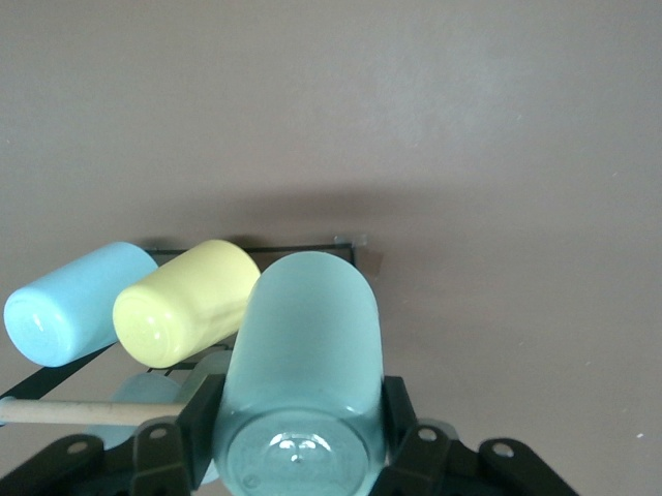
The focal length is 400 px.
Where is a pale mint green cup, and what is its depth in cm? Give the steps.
Location: (302, 362)
Opposite edges: (227, 373), (383, 373)
Size in the image = 383 - 227 = 156 px
Actual size ~ 5.8 cm
Distance = focal length * actual size / size in the image = 400 * 5.8 / 156 = 14.9 cm
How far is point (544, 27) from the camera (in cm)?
32.0
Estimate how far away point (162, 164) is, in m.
0.38
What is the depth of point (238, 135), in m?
0.37
